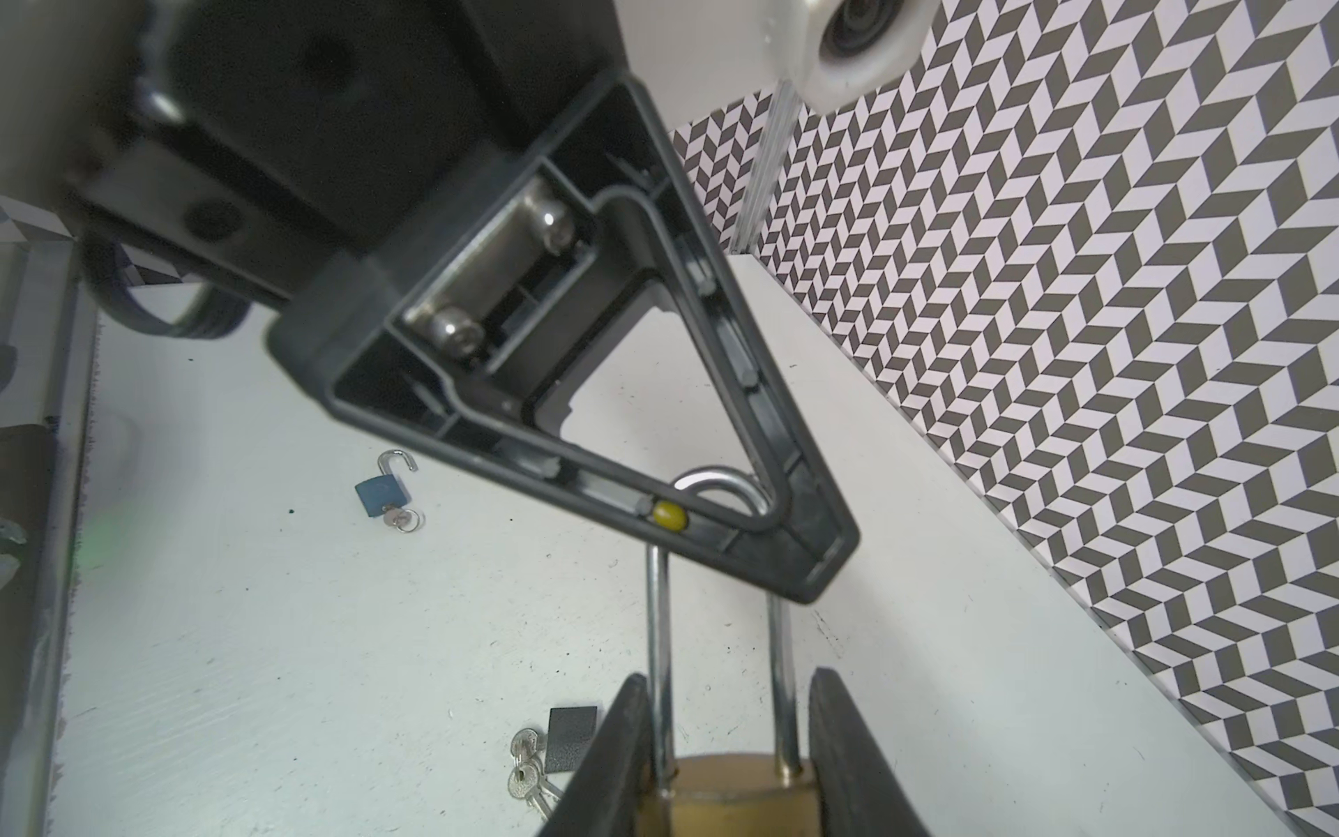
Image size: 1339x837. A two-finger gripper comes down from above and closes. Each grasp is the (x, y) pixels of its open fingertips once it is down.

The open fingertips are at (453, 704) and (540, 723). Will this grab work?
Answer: No

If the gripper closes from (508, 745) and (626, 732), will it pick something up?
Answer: Yes

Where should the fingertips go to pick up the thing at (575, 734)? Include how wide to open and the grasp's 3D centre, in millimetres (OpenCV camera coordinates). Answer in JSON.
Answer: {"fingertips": [[529, 727], [605, 739]], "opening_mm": 45, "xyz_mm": [-92, 164, 281]}

